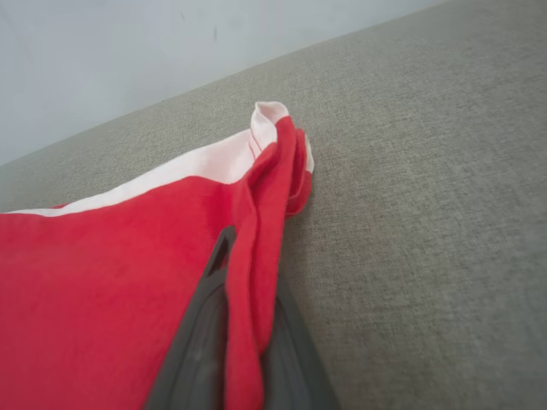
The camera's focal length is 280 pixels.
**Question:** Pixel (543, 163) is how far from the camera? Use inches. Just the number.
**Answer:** 4.5

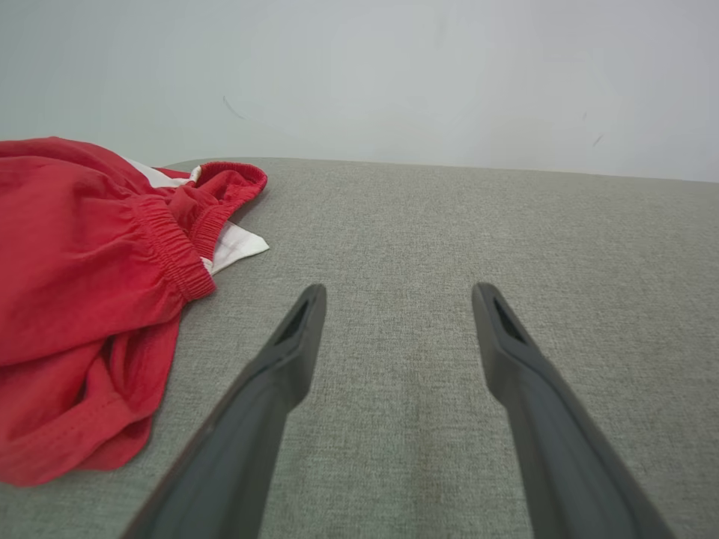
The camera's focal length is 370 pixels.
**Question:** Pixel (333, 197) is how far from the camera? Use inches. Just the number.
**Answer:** 12.9

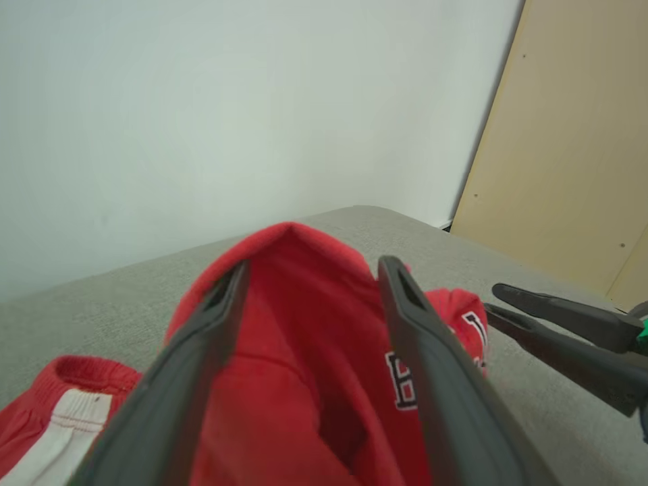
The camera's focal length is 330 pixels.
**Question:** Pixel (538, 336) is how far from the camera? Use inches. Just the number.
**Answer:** 6.9

